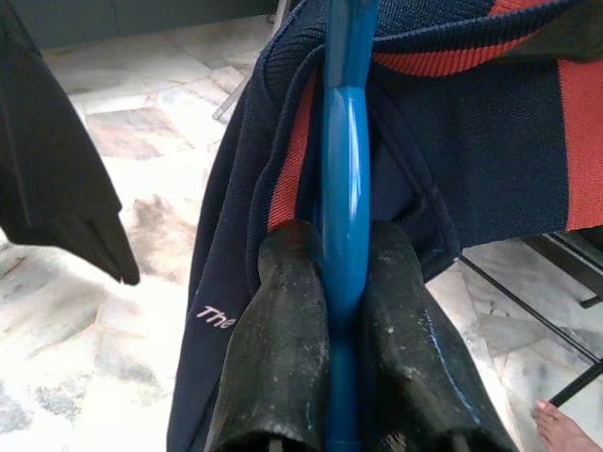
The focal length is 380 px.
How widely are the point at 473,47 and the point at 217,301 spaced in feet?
0.39

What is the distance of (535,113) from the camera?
116mm

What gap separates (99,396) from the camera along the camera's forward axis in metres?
0.74

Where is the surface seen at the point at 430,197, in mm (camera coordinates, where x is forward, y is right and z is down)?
(122, 42, -10)

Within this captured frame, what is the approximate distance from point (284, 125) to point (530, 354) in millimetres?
1137

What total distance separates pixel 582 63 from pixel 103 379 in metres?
0.88

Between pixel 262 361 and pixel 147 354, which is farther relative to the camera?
pixel 147 354

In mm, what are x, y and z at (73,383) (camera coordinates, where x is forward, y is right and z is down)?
(746, -450, 309)

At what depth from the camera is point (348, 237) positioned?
0.07 m

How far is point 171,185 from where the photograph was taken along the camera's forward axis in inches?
41.34

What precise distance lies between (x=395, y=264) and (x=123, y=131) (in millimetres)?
1236

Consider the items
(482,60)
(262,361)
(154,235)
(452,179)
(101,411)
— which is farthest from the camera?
(154,235)

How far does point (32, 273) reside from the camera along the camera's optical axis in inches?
33.74

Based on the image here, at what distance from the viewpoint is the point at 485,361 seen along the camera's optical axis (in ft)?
3.16

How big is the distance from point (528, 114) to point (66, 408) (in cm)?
88.6

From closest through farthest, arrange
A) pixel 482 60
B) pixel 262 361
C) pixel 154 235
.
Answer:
pixel 262 361 < pixel 482 60 < pixel 154 235

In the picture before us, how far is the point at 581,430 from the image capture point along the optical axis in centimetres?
81.3

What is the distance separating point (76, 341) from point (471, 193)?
884 mm

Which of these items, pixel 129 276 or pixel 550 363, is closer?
pixel 129 276

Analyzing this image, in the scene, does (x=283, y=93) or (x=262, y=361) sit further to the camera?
(x=283, y=93)

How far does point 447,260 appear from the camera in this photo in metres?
0.13

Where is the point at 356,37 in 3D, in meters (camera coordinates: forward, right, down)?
(0.069, 0.010, -0.035)

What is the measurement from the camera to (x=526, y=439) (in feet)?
2.92
